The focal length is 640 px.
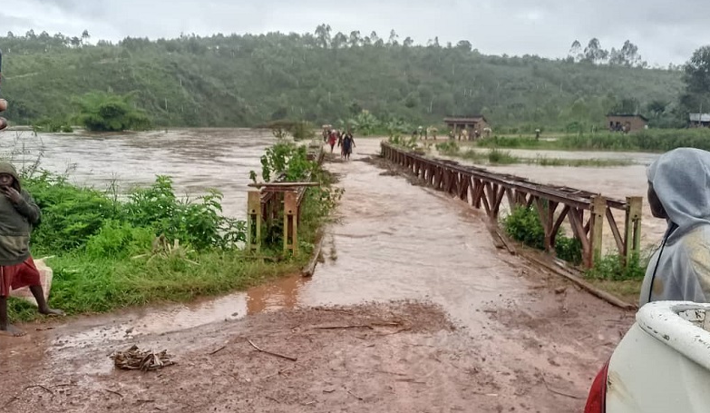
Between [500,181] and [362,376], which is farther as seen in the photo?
[500,181]

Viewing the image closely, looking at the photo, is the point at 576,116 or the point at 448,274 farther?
the point at 576,116

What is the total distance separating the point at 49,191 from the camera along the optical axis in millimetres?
10284

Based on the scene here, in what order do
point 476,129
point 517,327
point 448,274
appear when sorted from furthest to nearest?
point 476,129 → point 448,274 → point 517,327

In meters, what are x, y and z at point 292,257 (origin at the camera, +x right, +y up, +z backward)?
(-0.84, -0.68, -8.68)

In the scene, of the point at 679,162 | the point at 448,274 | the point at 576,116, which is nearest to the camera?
the point at 679,162

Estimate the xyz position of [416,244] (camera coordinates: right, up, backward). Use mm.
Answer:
(1068, -659, -11168)

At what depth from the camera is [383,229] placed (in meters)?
12.6

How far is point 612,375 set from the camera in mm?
2100

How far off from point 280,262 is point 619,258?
14.7 ft

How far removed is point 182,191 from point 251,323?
13.6 metres

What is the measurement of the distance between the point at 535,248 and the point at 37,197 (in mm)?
7961

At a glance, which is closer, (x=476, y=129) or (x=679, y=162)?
(x=679, y=162)

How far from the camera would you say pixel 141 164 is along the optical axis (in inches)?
1103

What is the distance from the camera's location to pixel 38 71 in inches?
3070

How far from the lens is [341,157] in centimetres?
3450

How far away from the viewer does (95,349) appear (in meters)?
5.45

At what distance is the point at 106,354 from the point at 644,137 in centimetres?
5361

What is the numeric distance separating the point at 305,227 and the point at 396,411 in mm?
6721

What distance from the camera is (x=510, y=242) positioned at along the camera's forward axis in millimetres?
10878

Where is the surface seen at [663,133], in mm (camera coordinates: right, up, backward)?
(25167, 5922, -52740)

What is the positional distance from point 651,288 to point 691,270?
256 millimetres

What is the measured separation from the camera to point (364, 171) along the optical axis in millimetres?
27176
